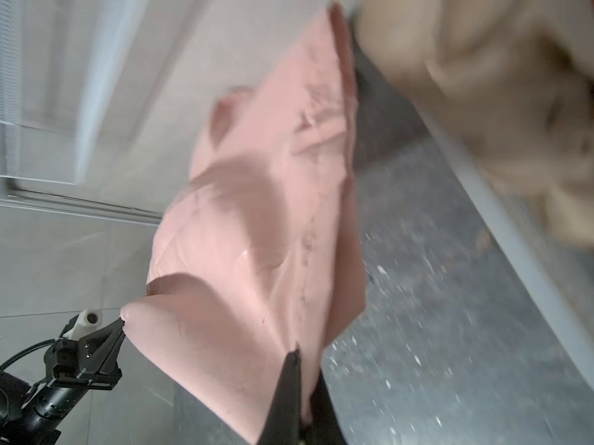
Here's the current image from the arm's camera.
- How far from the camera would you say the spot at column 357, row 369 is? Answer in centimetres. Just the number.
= 34.9
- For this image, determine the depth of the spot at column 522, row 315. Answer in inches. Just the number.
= 9.3
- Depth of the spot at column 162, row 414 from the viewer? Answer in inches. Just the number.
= 30.1
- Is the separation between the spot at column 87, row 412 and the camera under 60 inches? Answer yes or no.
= Yes
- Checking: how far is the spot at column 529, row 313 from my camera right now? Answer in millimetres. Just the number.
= 233
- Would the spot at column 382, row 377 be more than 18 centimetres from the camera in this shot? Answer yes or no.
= Yes
